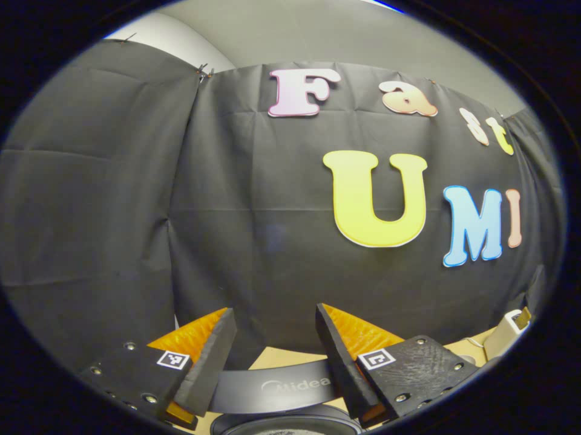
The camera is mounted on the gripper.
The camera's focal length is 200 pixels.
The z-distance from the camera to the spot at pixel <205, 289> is 57.4 centimeters.
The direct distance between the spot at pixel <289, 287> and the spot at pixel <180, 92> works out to 102.3 centimeters.
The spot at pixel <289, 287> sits 55.4 centimeters from the camera.
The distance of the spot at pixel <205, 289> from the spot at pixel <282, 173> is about 51.1 centimeters.
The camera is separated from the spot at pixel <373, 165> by 54.6 centimeters.
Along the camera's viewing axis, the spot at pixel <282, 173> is 58.3 centimeters out.
